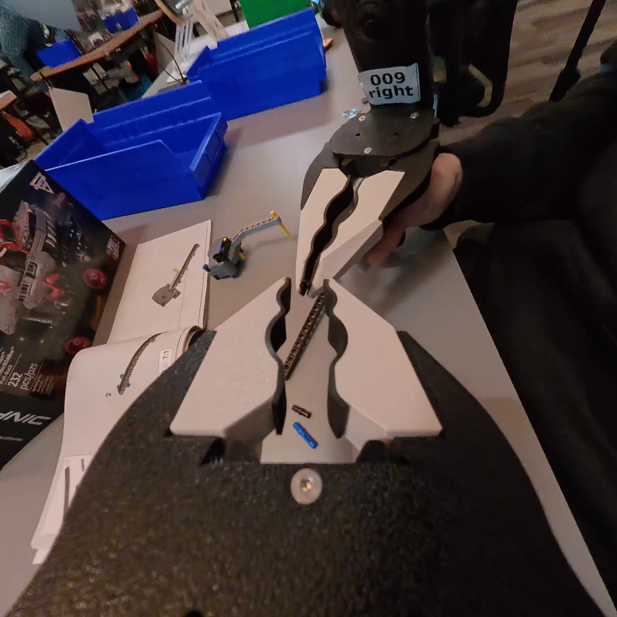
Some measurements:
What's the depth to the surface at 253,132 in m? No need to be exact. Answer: Around 0.54 m.
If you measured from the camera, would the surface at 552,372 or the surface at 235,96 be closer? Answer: The surface at 552,372 is closer.
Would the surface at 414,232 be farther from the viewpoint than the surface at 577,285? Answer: yes
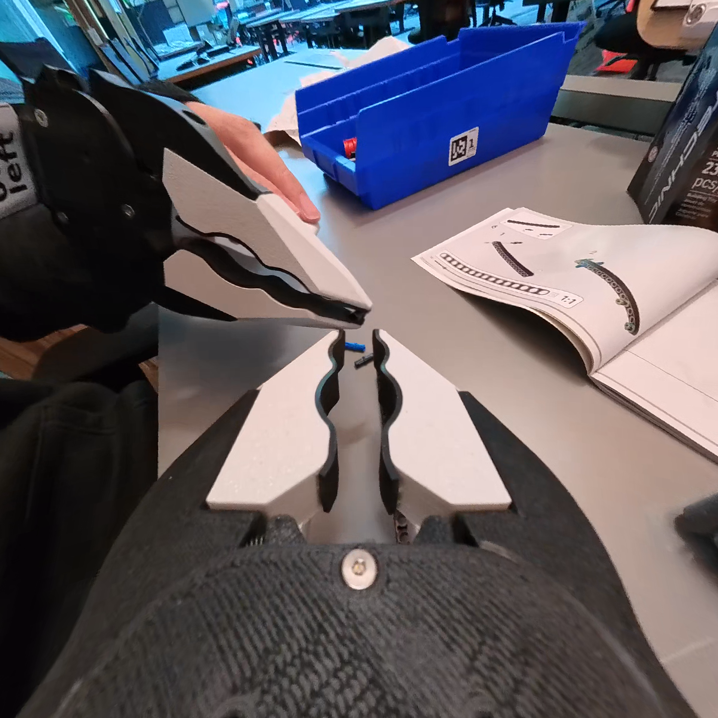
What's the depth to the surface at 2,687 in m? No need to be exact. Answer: Around 0.14 m.
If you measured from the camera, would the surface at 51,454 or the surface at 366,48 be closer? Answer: The surface at 51,454 is closer.
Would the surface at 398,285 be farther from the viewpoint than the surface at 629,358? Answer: yes
